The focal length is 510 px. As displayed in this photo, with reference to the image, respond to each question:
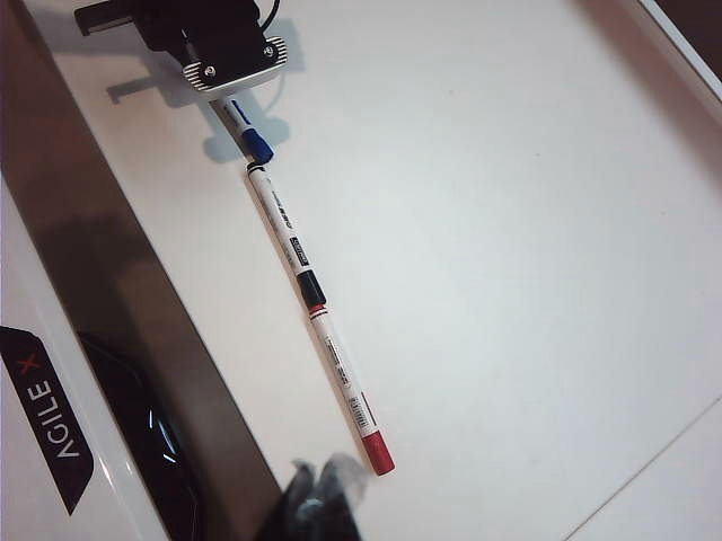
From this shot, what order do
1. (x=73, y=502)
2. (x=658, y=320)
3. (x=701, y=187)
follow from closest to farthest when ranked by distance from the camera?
(x=73, y=502) → (x=658, y=320) → (x=701, y=187)

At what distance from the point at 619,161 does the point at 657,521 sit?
0.37m

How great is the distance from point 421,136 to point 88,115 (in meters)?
0.31

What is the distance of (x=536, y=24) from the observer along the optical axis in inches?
25.04

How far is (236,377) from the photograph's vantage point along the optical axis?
40.9cm

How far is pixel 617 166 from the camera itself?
588 mm

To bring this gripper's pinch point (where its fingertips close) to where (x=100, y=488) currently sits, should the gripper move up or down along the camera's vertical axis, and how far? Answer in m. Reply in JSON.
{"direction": "down", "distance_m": 0.117}

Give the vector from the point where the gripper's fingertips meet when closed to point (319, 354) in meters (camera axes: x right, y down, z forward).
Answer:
(-0.031, 0.035, 0.336)

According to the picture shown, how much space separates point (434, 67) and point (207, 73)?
0.29 m

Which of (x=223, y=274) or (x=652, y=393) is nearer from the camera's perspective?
(x=223, y=274)

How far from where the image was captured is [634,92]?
0.64 m

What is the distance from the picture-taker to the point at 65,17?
482 mm

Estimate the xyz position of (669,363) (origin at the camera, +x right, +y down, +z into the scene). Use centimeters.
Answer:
(30.0, 9.4, 51.3)

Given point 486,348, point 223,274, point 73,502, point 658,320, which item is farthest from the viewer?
point 658,320

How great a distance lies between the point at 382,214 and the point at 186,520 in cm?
84.5

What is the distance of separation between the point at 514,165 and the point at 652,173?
6.98 inches

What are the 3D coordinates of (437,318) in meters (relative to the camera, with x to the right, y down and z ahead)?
(0.064, 0.045, 0.469)

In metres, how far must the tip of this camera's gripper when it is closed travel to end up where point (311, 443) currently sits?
0.33

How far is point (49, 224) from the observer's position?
1.19m

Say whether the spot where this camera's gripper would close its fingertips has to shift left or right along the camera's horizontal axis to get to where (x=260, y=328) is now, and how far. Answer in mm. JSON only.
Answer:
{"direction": "left", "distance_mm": 81}

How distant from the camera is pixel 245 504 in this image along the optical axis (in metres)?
1.09

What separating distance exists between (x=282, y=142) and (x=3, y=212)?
23.7 centimetres

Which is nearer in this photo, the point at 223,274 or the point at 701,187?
the point at 223,274

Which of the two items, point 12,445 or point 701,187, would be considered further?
point 701,187

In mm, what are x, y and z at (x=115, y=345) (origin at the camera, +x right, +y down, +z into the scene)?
(-552, 168, 1130)

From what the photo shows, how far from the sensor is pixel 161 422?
106.8 centimetres

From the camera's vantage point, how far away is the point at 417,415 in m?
0.43
